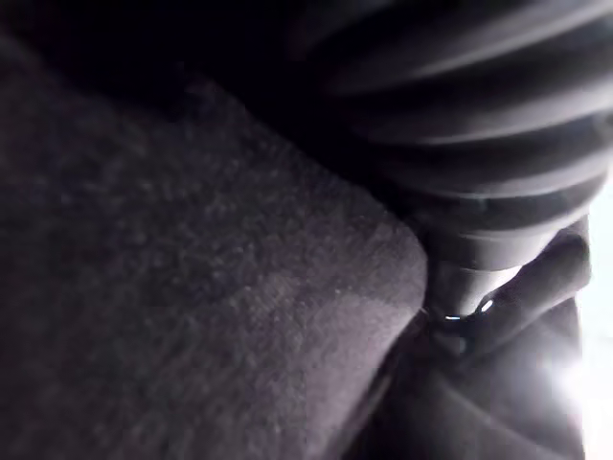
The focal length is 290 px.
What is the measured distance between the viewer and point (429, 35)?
0.04 m

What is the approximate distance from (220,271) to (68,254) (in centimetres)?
3.0

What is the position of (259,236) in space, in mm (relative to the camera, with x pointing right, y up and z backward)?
(-15, 1, -80)

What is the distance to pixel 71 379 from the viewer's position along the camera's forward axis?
0.179 feet

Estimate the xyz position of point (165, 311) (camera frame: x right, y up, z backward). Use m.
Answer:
(-0.035, -0.017, -0.069)

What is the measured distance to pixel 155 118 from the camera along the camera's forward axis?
67 millimetres

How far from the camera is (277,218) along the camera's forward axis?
0.08m

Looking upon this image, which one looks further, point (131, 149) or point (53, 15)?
point (131, 149)

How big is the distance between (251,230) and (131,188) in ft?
0.10

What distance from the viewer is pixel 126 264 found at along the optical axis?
0.207 feet

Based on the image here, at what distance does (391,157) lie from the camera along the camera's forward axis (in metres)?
0.06

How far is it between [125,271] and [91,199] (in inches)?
0.64

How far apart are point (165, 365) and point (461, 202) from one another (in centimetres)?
7.7

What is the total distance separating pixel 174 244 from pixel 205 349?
2.8 centimetres

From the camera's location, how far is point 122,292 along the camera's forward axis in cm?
6.2

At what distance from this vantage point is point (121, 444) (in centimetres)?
4.1

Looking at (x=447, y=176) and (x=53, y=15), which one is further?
(x=447, y=176)

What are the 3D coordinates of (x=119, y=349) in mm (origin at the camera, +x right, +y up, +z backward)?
(-41, -23, -62)

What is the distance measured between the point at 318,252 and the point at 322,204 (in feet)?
0.04

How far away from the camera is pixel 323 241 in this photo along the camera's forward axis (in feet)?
0.21
